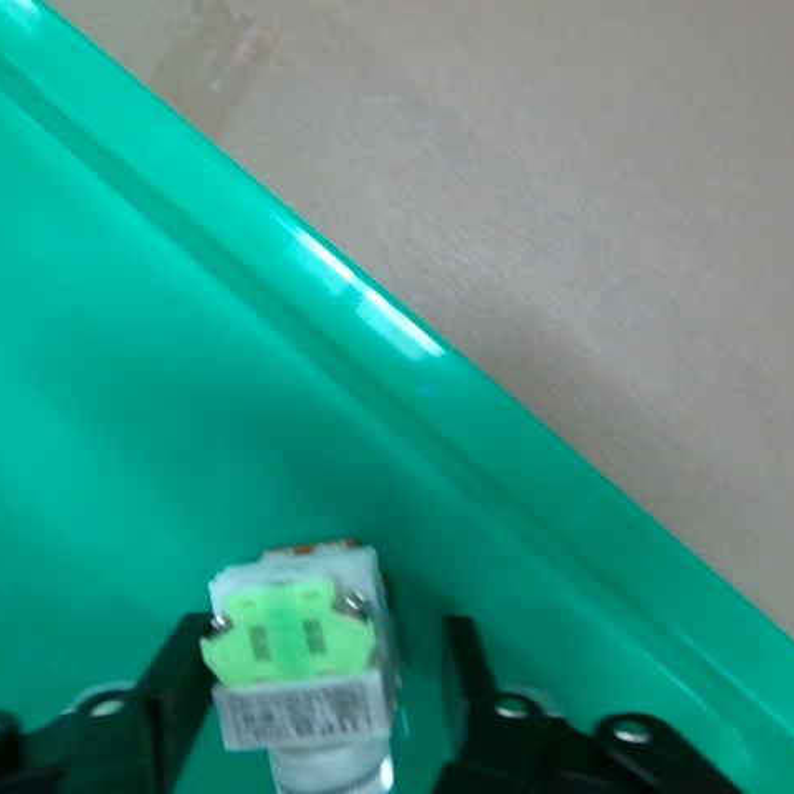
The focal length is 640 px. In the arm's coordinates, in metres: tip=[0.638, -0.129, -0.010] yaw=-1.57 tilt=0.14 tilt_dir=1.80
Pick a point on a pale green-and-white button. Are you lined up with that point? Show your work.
Pale green-and-white button: pixel (295, 650)
Spot straight below the gripper: (327, 646)
Offset right in the picture ≈ 0.002 m
Offset up in the picture ≈ 0.017 m
Picture right, in the arm's axes = (cos(yaw), sin(yaw)) = (cos(-1.57), sin(-1.57)) = (0.001, -1.000)
Picture up, in the arm's axes = (-sin(yaw), cos(yaw)) = (1.000, 0.001)
Move = offset right × picture right + offset up × picture up = 0.002 × (0.001, -1.000) + 0.017 × (1.000, 0.001) = (0.017, -0.002) m
Goal = tip + move = (0.638, -0.129) + (0.017, -0.002) = (0.655, -0.131) m
Distance to move = √(0.017² + (-0.002)²) = 0.017 m
Lined up (within 0.02 m)? 0.017 < 0.02, so yes
